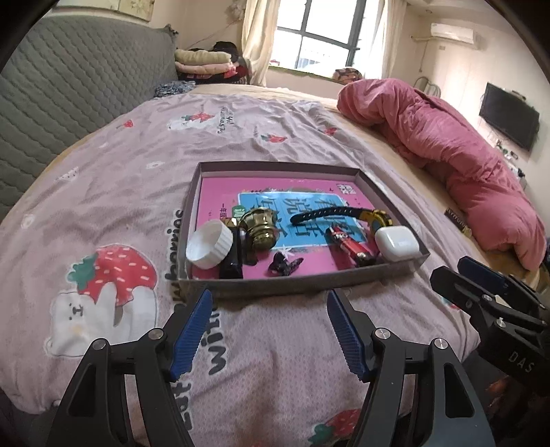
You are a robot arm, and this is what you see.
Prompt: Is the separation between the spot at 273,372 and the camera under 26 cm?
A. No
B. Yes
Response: B

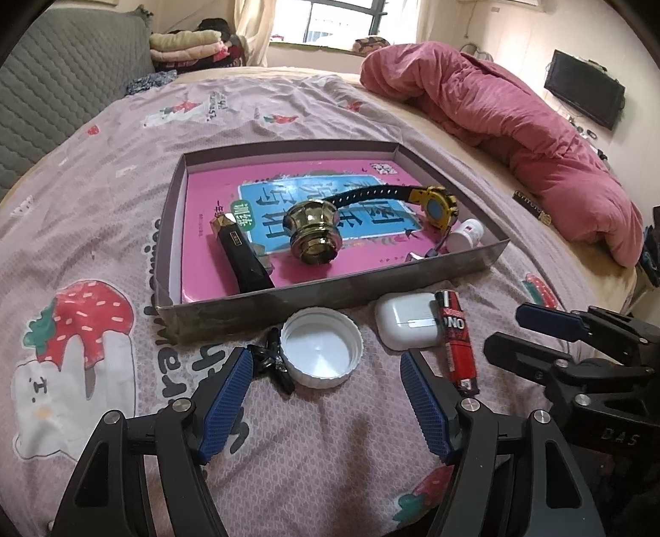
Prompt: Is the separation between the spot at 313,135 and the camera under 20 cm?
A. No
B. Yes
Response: A

